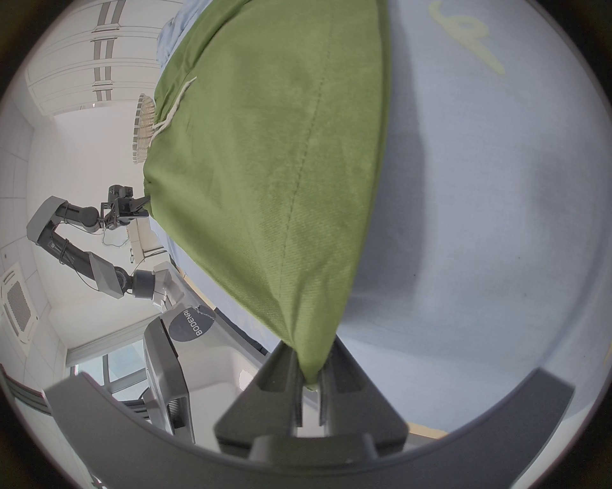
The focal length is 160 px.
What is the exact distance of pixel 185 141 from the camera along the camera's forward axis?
0.151 meters

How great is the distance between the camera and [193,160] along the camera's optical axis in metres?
0.139

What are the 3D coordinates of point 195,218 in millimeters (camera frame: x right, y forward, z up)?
(-101, 134, 24)

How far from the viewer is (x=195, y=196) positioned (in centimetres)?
13.0

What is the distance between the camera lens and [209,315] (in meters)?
0.219

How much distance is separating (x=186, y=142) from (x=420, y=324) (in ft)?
0.870

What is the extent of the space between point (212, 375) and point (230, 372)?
24mm

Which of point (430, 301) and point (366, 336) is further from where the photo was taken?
point (366, 336)

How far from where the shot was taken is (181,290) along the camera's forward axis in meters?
0.288

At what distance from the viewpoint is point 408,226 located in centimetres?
6.0

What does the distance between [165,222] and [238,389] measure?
0.680ft

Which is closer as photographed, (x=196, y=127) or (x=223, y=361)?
(x=196, y=127)

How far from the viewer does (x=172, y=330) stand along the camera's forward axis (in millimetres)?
184

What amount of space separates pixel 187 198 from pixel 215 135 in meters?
0.067

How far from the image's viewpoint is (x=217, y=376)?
5.77 inches

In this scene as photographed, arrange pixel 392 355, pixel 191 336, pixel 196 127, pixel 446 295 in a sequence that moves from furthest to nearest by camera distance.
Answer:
1. pixel 191 336
2. pixel 196 127
3. pixel 392 355
4. pixel 446 295

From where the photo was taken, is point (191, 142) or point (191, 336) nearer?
point (191, 142)

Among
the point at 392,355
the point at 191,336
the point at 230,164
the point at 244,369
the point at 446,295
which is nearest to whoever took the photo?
the point at 446,295

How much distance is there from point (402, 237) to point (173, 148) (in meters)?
0.277

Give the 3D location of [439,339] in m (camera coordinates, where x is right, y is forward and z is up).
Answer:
(0.062, 0.056, -0.044)

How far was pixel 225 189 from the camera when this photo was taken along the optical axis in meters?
0.113

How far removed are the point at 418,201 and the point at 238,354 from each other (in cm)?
22.1

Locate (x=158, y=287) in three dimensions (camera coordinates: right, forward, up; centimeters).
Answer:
(-39.7, 34.6, -11.5)
